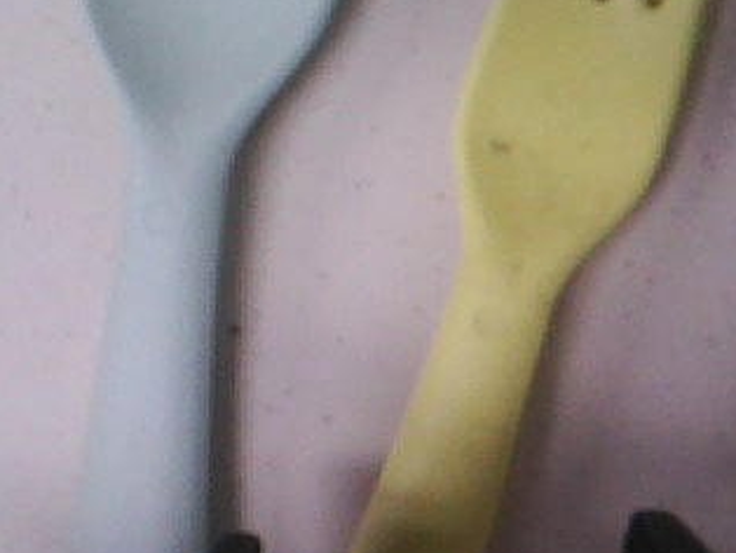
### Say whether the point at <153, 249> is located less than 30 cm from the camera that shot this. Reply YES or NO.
YES

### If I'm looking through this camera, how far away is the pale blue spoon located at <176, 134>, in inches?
5.4 in

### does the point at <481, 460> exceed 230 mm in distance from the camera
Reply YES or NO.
NO

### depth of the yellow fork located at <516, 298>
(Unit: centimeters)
12.6 cm

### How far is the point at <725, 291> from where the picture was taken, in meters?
0.132 m

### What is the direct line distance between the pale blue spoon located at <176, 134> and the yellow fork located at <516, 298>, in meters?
0.044 m

